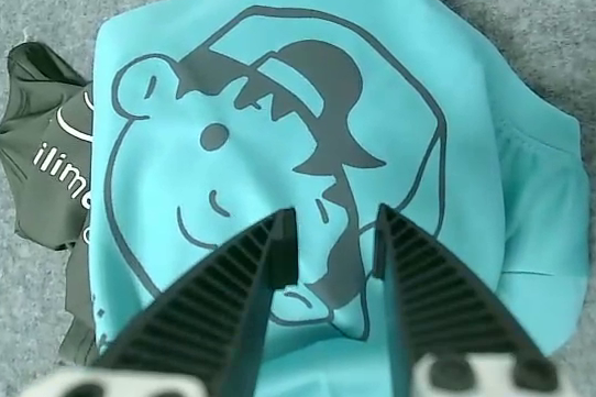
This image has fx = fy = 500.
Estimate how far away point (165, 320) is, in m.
0.090
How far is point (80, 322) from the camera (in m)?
0.302
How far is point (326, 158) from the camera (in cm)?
17.9
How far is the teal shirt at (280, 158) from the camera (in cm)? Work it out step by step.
Actual size ≈ 19.9 cm
Edge pixels: (92, 158), (580, 158)
Size in the image = 580 − 92 = 488 px
Depth = focal length × actual size / size in the image = 500 × 19.9 / 488 = 20.4 cm
